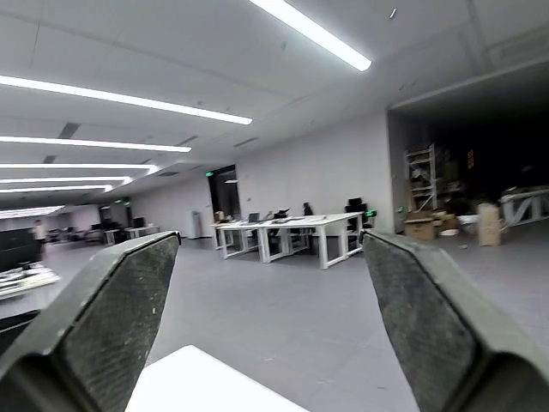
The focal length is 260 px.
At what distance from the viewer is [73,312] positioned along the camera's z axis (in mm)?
55

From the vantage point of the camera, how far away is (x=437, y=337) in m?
0.059

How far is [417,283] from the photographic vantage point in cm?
6.6

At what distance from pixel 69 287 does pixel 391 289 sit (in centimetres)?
8.6

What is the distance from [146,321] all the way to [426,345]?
75mm

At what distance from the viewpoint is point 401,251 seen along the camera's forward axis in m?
0.073

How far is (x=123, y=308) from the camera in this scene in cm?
6.6

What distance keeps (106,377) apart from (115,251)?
0.101 feet

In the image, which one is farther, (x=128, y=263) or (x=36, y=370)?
(x=128, y=263)

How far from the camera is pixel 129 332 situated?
2.71 inches

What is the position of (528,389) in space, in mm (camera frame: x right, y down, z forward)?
(43, 28, 42)

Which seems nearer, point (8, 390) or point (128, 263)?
point (8, 390)

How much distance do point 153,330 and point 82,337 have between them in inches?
1.09

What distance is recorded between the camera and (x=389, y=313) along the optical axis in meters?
0.081

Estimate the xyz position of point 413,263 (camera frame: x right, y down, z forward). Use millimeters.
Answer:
(36, 10, 67)

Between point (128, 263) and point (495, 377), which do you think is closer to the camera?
point (495, 377)

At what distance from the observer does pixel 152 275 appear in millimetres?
80

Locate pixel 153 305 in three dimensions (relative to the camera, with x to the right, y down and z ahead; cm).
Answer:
(-3.6, 2.6, 8.0)

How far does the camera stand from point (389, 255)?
7.9cm
